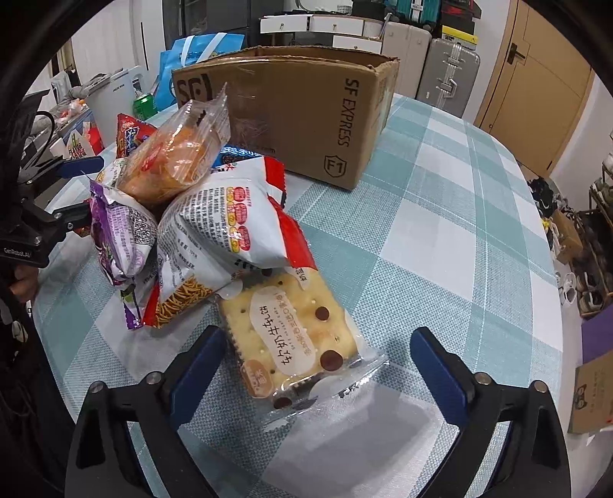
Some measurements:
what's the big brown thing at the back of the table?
it's a cardboard box with "sf express" printed on its side.
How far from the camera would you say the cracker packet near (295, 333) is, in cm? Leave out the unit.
9.8
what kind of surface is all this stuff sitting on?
a table with a checked cloth
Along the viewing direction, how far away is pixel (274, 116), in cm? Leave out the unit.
15.3
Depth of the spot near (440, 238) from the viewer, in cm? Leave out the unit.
17.1
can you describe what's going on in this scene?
a pile of packaged snacks sits on a table, with a cardboard box behind it and dark gripper fingers at the bottom of the view. further back there are some suitcases by a wall, a wooden door, and shoes along the right side.
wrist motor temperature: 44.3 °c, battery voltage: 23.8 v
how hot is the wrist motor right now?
the wrist motor is at 44.3 °c.
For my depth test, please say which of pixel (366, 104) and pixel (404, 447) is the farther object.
pixel (366, 104)
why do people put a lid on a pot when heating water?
a lid keeps the heat in, so the water boils faster.
